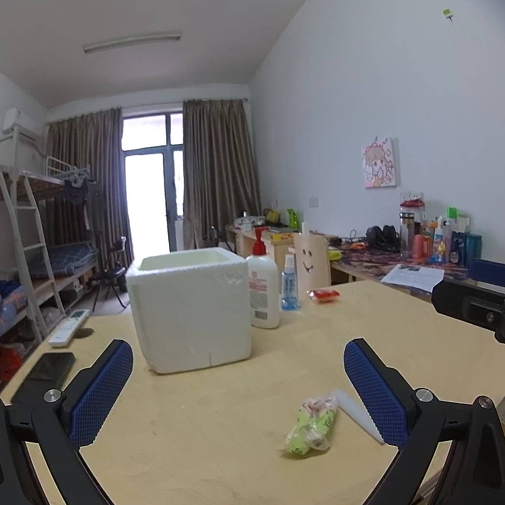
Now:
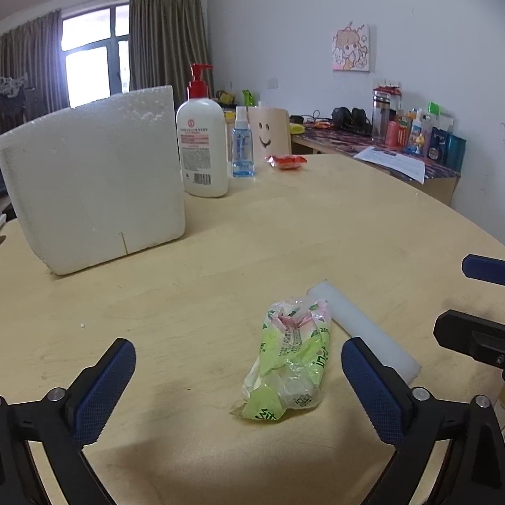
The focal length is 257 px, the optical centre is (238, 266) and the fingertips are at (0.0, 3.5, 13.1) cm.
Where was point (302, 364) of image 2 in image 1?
[317, 424]
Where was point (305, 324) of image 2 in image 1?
[322, 409]
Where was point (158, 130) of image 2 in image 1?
[239, 291]
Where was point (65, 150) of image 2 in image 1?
[178, 296]
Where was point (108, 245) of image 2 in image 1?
[198, 359]
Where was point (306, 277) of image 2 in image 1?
[329, 385]
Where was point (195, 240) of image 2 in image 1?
[257, 361]
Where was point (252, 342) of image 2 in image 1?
[292, 420]
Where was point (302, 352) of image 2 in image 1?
[318, 420]
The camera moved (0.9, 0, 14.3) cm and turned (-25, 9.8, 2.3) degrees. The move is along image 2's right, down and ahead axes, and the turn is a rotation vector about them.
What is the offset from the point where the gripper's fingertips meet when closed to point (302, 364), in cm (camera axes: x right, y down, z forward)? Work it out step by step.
Same point in image 1: (317, 424)
Lens distortion: too large to triangulate
Depth by eye ≈ 11.6 cm
Right of the camera ≈ 3.2 cm
Down from the camera ≈ 4.8 cm
Offset = (right, down, depth) − fingertips = (3.2, 4.8, 11.6) − (0.0, 3.5, 13.1) = (3.2, 1.3, -1.5) cm
Between the fingers? maybe
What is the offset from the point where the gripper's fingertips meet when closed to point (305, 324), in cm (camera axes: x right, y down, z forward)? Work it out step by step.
Same point in image 1: (322, 409)
Lens distortion: too large to triangulate
Depth by eye ≈ 14.1 cm
Right of the camera ≈ 3.9 cm
Down from the camera ≈ 3.4 cm
Offset = (right, down, depth) − fingertips = (3.9, 3.4, 14.1) − (0.0, 3.5, 13.1) = (3.9, -0.1, 1.0) cm
Between the fingers? maybe
